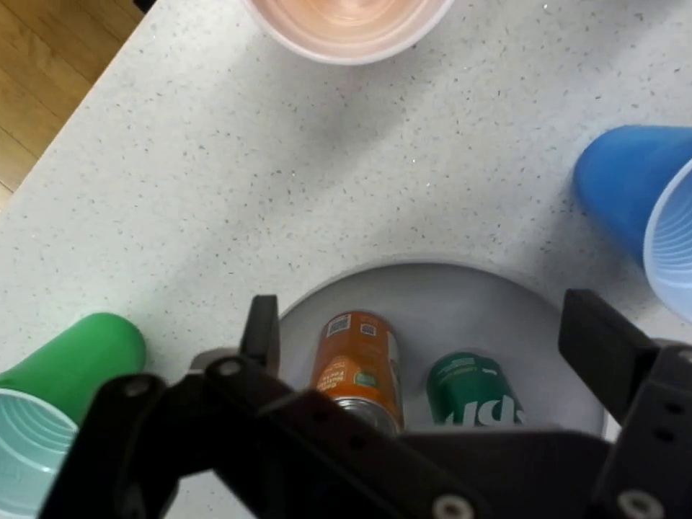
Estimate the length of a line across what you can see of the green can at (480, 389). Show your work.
True size ≈ 5.7 cm
Opposite edges: (426, 389), (511, 389)
Size in the image = 511 − 426 = 85 px
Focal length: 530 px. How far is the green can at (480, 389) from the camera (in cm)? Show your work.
Distance = focal length × true size / size in the image = 530 × 5.7 / 85 = 35.5 cm
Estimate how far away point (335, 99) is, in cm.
32.2
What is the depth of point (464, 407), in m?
0.325
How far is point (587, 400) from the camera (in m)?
0.378
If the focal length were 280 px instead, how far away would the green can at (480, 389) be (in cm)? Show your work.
Distance = focal length × true size / size in the image = 280 × 5.7 / 85 = 18.8 cm
